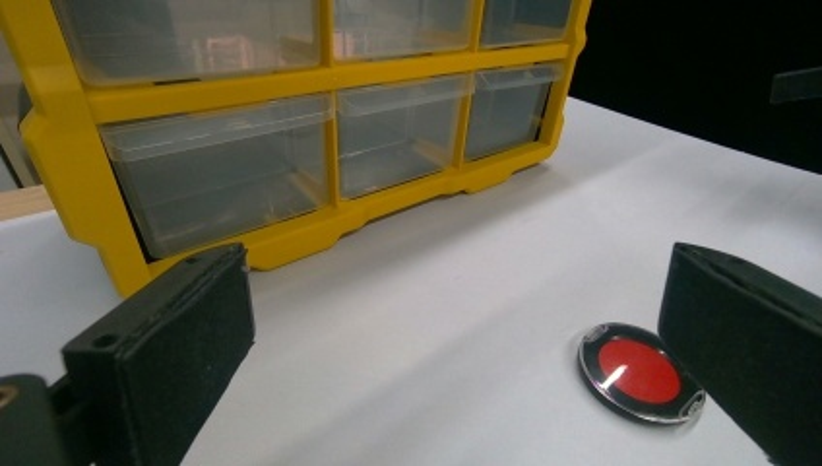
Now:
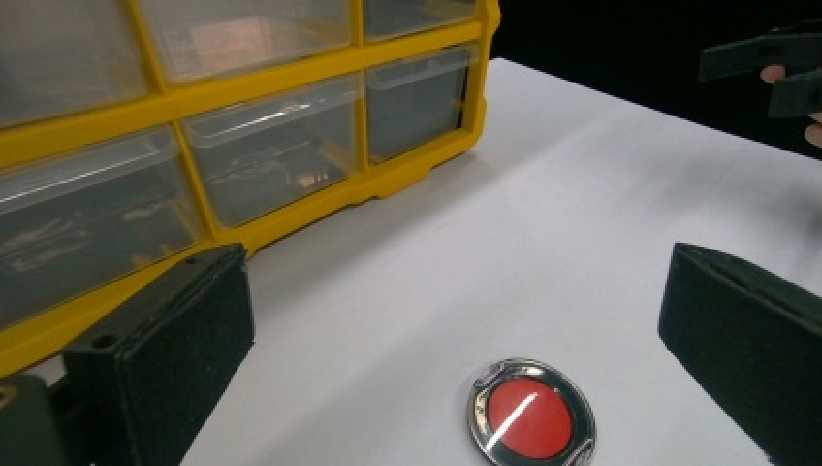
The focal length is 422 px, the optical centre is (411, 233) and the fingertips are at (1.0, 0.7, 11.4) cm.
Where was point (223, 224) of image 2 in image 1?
[342, 194]
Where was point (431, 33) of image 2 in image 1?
[529, 48]
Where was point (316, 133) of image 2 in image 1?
[412, 133]
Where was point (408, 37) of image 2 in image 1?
[511, 49]
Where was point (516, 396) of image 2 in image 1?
[623, 352]
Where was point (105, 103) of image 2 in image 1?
[285, 68]
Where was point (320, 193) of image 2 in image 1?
[422, 179]
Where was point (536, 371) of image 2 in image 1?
[638, 335]
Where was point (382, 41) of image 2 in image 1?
[492, 49]
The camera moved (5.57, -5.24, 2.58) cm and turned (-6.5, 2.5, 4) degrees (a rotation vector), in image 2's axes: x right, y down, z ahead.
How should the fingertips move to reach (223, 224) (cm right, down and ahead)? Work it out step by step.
Match in image 1: (342, 194)
Lens distortion: small
Corrected for the turn = (342, 194) rotated by (6.5, -2.5, -4) degrees = (317, 150)
Disparity in x = 317 - 223 = 94 px
Pixels from centre = 317 - 411 = -94 px
Depth = (focal length × move right - pixels from centre × move ahead) / disparity = (422 × 5.57 - (-94) × 2.58) / 94 = (2350.54 - (-242.52)) / 94 = 2593.06 / 94 = 27.6 cm
Right of the camera = (x - centre x) × depth / focal length = (223 - 411) × 27.6 / 422 = -12.3 cm
Down from the camera = (y - centre y) × depth / focal length = (224 - 233) × 27.6 / 422 = -0.6 cm
From the fingertips = (right, down, depth) - fingertips = (-12.3, -0.6, 27.6) - (1.0, 0.7, 11.4) = (-13.3, -1.3, 16.2) cm
Would the fingertips close on that exact spot? no
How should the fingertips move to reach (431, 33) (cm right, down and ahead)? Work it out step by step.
Match in image 1: (529, 48)
Lens distortion: small
Corrected for the turn = (529, 48) rotated by (6.5, -2.5, -4) degrees = (500, -18)
Disparity in x = 500 - 431 = 69 px
Pixels from centre = 500 - 411 = 89 px
Depth = (focal length × move right - pixels from centre × move ahead) / disparity = (422 × 5.57 - 89 × 2.58) / 69 = (2350.54 - 229.62) / 69 = 2120.92 / 69 = 30.7 cm
Right of the camera = (x - centre x) × depth / focal length = (431 - 411) × 30.7 / 422 = 1.5 cm
Down from the camera = (y - centre y) × depth / focal length = (33 - 233) × 30.7 / 422 = -14.5 cm
From the fingertips = (right, down, depth) - fingertips = (1.5, -14.5, 30.7) - (1.0, 0.7, 11.4) = (0.5, -15.2, 19.3) cm
Would the fingertips close on that exact spot? no
